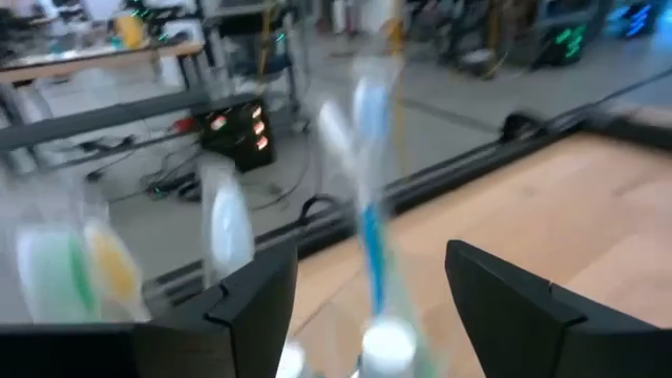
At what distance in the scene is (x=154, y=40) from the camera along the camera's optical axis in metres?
2.135

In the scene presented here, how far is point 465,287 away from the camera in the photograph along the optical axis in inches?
3.65

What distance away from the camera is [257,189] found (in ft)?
7.152

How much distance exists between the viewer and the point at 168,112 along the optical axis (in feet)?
7.245

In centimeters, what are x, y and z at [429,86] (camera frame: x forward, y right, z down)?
(382.8, 102.9, -119.3)

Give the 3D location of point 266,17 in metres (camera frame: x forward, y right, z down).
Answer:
(2.416, -0.519, -1.251)

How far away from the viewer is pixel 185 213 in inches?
79.35

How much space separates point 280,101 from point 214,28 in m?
0.990

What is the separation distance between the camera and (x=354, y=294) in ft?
0.933

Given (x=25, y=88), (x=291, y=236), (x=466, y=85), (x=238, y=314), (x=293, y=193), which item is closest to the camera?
(x=238, y=314)

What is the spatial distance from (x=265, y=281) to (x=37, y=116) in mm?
3073

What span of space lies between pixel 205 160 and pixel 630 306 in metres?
2.336

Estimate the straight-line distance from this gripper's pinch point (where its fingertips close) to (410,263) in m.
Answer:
0.214

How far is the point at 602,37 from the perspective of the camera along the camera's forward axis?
4.733 m

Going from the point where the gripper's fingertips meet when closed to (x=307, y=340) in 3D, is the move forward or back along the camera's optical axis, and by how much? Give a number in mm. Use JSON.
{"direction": "forward", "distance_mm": 141}

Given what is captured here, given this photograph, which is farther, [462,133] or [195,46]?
[462,133]

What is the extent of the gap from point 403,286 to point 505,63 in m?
4.593

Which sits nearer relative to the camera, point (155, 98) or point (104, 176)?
point (155, 98)

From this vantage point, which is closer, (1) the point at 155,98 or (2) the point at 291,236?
(2) the point at 291,236

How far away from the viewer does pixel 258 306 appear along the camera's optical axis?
0.236 feet

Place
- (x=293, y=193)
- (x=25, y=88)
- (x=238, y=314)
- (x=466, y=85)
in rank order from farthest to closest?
(x=466, y=85) > (x=25, y=88) > (x=293, y=193) > (x=238, y=314)

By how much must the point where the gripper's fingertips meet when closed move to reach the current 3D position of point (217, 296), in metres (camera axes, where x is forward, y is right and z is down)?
(-0.041, -0.035, 0.002)

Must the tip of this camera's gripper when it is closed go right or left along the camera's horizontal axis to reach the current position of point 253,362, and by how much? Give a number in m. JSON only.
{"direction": "left", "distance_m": 0.028}

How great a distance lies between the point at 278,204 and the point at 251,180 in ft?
1.332

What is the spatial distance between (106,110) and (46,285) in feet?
7.985

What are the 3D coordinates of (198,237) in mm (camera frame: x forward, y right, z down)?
(1802, -742, 242)

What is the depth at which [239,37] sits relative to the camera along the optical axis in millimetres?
2610
